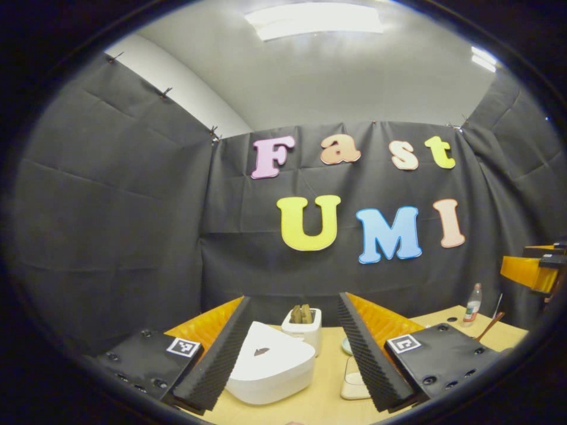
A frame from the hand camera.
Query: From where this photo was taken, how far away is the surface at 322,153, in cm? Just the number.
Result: 78.9
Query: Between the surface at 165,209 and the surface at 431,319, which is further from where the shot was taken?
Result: surface at 165,209
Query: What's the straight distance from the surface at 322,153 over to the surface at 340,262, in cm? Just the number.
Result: 53.3
